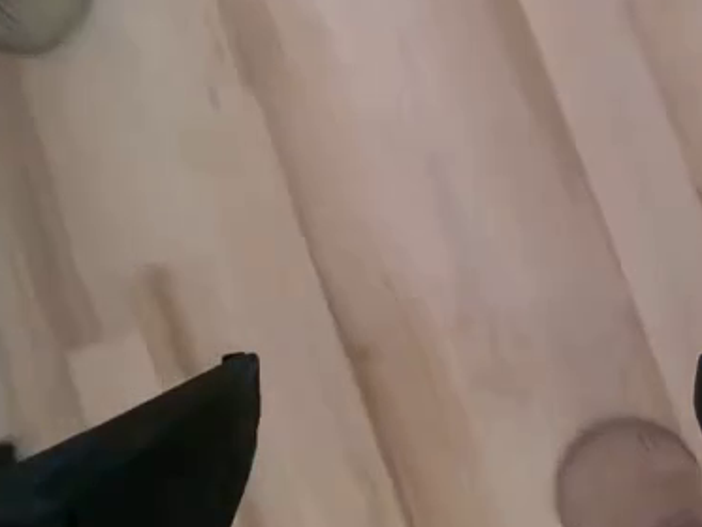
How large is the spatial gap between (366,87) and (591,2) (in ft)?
0.39

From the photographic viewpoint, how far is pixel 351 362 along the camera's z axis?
0.982 ft

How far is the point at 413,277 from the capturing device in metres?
0.30

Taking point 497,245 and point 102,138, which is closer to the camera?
point 497,245

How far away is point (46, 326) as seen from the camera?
1.079 feet

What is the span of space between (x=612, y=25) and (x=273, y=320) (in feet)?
0.73

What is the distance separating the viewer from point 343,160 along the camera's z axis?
30.7 cm

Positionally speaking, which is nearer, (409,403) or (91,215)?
(409,403)

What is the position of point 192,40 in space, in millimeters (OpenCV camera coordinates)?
(-79, -113, 325)

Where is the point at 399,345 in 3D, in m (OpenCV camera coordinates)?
(0.024, 0.040, 0.296)

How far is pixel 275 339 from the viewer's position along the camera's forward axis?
307 mm

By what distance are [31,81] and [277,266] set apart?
16.3cm

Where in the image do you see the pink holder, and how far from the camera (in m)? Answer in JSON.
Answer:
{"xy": [635, 499], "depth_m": 0.270}

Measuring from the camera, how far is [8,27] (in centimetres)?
33.3

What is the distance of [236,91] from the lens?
0.32 metres

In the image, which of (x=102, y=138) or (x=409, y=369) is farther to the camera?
(x=102, y=138)

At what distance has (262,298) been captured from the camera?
309 mm

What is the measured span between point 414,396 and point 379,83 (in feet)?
0.51
